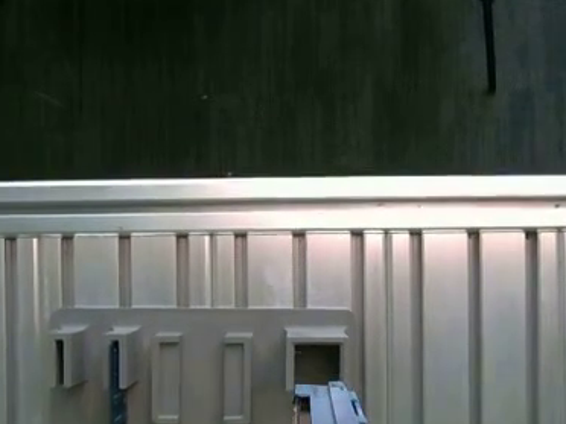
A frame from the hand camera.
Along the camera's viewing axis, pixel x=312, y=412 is twenty-one centimetres out.
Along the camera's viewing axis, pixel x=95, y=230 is forty-one centimetres out.
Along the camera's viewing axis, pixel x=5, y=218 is forty-one centimetres out.
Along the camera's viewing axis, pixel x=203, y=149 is one hundred twenty-five centimetres out.
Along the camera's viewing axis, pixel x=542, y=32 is one hundred twenty-five centimetres out.
